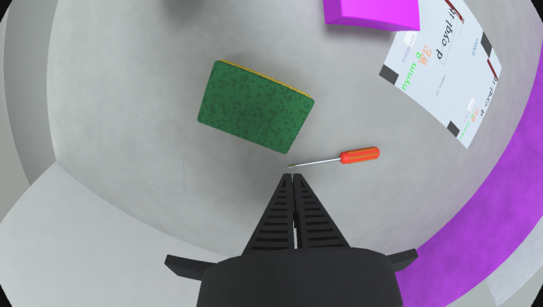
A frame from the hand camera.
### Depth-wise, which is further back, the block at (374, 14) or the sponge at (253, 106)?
sponge

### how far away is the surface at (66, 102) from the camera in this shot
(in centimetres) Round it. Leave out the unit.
18

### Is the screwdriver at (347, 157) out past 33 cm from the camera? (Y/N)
N.

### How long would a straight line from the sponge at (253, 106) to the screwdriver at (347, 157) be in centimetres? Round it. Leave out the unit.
13

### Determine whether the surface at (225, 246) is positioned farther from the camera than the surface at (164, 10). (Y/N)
Y.

